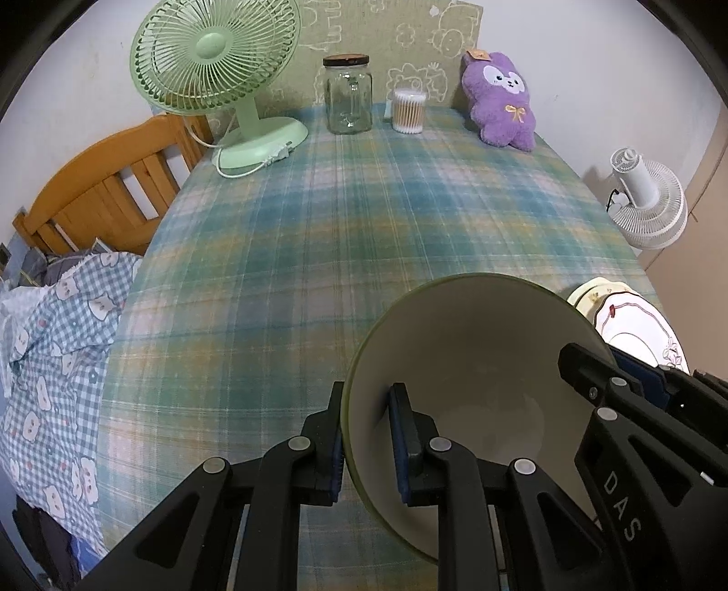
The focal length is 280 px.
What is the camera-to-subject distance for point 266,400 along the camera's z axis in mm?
194

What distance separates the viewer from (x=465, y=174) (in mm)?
332

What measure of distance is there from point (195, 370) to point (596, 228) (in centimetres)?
52.4

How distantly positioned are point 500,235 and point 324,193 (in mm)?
209

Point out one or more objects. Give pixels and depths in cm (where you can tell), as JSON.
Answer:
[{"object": "green desk fan", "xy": [219, 68]}, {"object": "dark lid", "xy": [346, 61]}, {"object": "blue-green plaid cloth", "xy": [364, 218], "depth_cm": 28.3}, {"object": "purple plush toy", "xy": [498, 100], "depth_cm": 33.3}]

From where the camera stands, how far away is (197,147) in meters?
0.430

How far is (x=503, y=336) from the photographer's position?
13.5 centimetres

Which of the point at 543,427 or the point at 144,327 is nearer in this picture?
the point at 543,427

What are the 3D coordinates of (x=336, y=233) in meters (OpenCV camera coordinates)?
(-0.030, -0.085, 0.273)

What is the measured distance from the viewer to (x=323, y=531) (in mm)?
148

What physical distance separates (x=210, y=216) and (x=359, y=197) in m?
0.189

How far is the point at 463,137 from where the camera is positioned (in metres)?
0.396

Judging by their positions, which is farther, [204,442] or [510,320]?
[204,442]

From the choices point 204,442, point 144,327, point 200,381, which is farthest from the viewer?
point 144,327

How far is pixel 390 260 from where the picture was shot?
25.5 cm

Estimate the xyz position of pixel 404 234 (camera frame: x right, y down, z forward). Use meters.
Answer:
(0.038, -0.084, 0.271)

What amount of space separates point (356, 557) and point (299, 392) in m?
0.130

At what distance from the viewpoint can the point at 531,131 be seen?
14.18 inches
